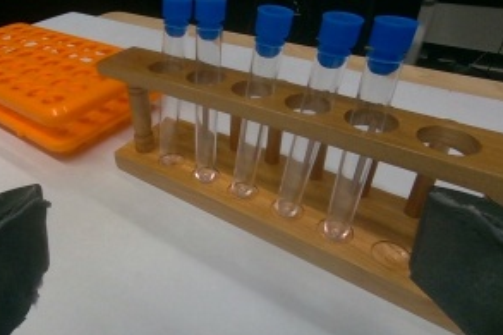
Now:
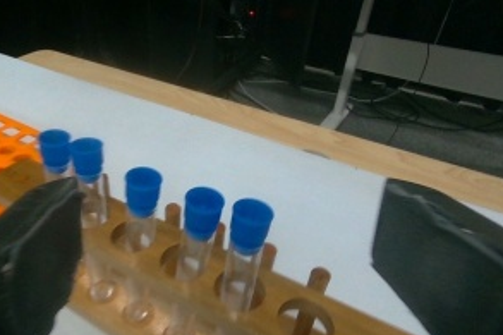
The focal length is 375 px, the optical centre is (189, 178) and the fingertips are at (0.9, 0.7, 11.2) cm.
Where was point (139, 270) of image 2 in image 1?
[264, 107]
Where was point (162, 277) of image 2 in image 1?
[289, 112]
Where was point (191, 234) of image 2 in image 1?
[324, 59]
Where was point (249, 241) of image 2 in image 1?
[390, 52]
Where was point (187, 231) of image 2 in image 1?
[322, 53]
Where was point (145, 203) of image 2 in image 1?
[275, 36]
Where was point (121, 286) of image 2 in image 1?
[222, 172]
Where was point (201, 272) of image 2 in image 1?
[328, 110]
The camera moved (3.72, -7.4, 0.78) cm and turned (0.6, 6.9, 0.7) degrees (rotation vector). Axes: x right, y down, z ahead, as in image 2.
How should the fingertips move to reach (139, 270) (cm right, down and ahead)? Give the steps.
Match in image 1: (264, 107)
Lens distortion: small
Corrected for the turn = (264, 107) rotated by (-0.6, -6.9, -0.7) degrees = (217, 112)
Parallax in y = 112 - 270 = -158 px
Pixels from centre = 112 - 178 = -66 px
Depth = (focal length * move down - pixels from centre * move ahead) / parallax = (375 * (-7.4) - (-66) * 0.78) / (-158) = (-2775 - (-51.48)) / (-158) = -2723.52 / (-158) = 17.2 cm
Right of the camera = (x - centre x) * depth / focal length = (139 - 189) * 17.2 / 375 = -2.3 cm
Down from the camera = (y - centre y) * depth / focal length = (270 - 178) * 17.2 / 375 = 4.2 cm
Offset = (right, down, depth) - fingertips = (-2.3, 4.2, 17.2) - (0.9, 0.7, 11.2) = (-3.2, 3.5, 6.0) cm
Between the fingers? no
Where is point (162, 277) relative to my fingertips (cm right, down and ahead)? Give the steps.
Match in image 1: (289, 112)
Lens distortion: small
Corrected for the turn = (289, 112) rotated by (-0.6, -6.9, -0.7) degrees = (241, 117)
Parallax in y = 117 - 277 = -160 px
Pixels from centre = 117 - 178 = -61 px
Depth = (focal length * move down - pixels from centre * move ahead) / parallax = (375 * (-7.4) - (-61) * 0.78) / (-160) = (-2775 - (-47.58)) / (-160) = -2727.42 / (-160) = 17.0 cm
Right of the camera = (x - centre x) * depth / focal length = (162 - 189) * 17.0 / 375 = -1.2 cm
Down from the camera = (y - centre y) * depth / focal length = (277 - 178) * 17.0 / 375 = 4.5 cm
Offset = (right, down, depth) - fingertips = (-1.2, 4.5, 17.0) - (0.9, 0.7, 11.2) = (-2.1, 3.8, 5.8) cm
Between the fingers? no
